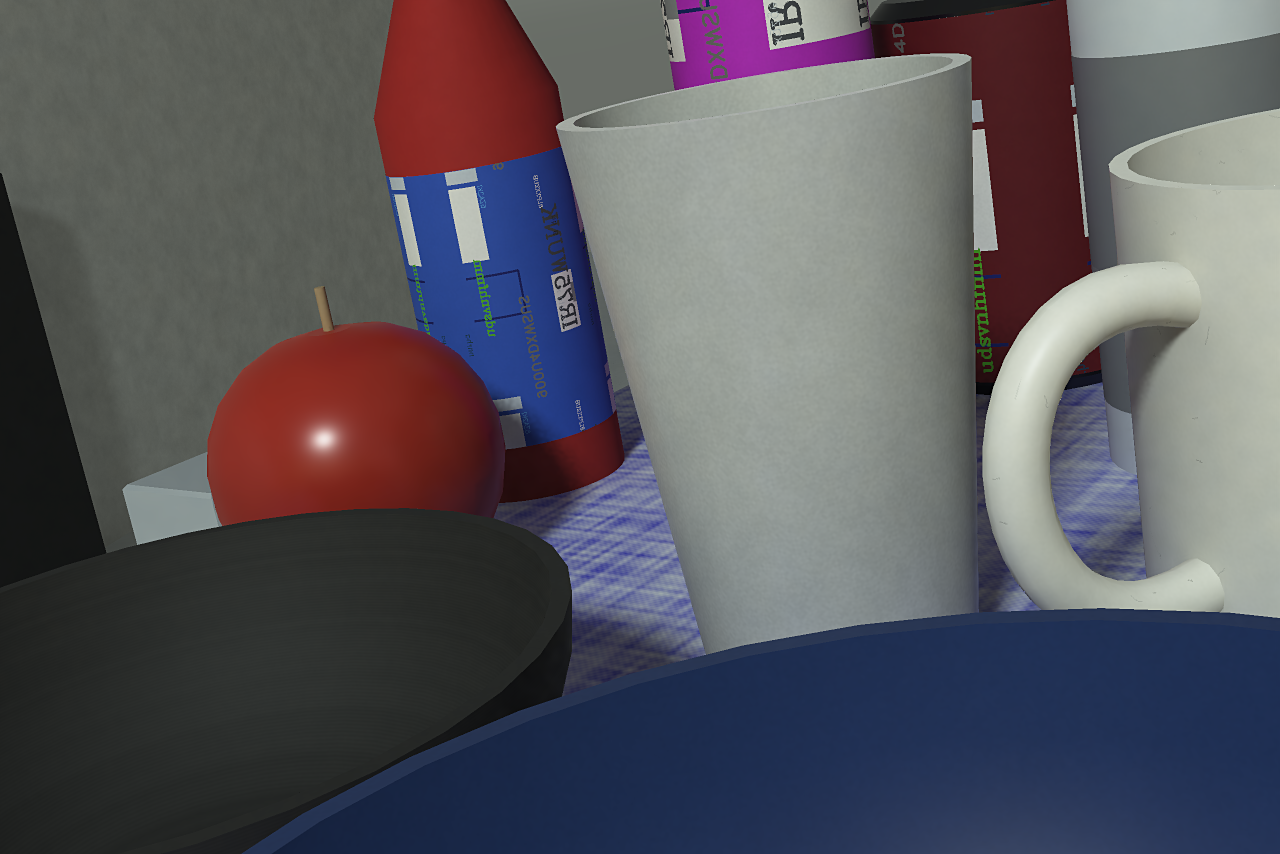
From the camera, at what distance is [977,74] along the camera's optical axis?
429mm

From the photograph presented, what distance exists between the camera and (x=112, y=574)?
0.297 m

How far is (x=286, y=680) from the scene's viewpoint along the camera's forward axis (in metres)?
0.298

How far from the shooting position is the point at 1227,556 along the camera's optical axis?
0.256 m

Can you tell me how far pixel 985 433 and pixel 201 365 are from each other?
12.915 ft

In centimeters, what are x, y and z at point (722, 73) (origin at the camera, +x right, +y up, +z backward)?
(2.1, 8.9, -40.9)

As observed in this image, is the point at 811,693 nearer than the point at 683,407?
Yes

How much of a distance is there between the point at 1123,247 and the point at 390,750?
0.475ft

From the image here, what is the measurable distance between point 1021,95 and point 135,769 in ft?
0.909

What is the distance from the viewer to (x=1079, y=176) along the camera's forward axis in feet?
1.423

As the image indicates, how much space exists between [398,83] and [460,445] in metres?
0.109

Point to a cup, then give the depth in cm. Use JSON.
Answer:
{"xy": [799, 334], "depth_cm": 25.7}

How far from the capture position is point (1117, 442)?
0.384m

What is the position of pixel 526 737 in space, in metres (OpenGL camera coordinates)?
(-0.012, -0.032, -0.169)

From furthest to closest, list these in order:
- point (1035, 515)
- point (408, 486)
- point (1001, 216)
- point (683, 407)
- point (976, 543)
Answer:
point (1001, 216) > point (408, 486) > point (976, 543) > point (683, 407) > point (1035, 515)

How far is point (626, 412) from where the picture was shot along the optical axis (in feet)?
1.670

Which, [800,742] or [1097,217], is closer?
[800,742]

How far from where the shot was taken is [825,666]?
0.576 feet
